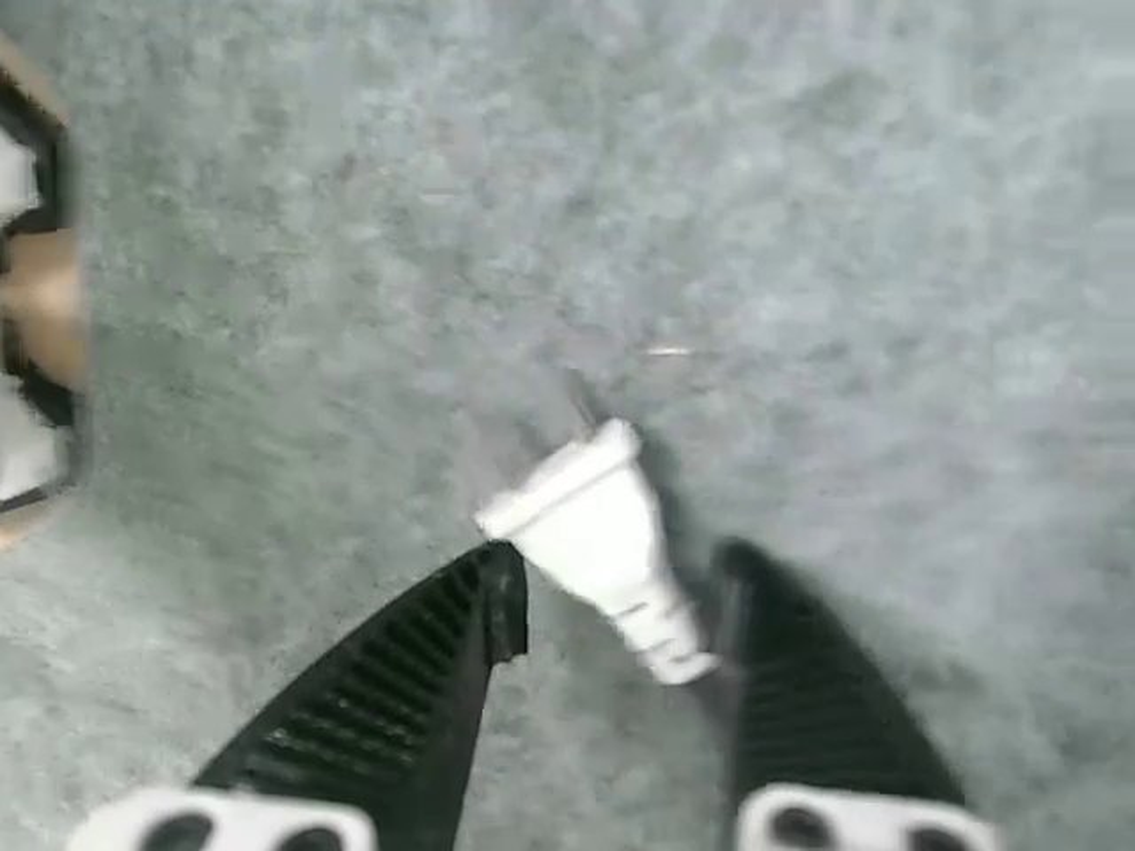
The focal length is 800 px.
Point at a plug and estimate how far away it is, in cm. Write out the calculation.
Position in the image: (580, 518)
Opposite edges: (544, 462), (702, 674)
Apparent size = √((702 - 544)² + (674 - 462)²) = 264 px
Real size ≈ 3.9 cm
Distance = focal length · real size / apparent size = 800 · 3.9 / 264 = 11.8 cm
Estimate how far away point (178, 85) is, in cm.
12.5
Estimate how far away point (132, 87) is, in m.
0.129
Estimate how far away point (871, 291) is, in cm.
9.9
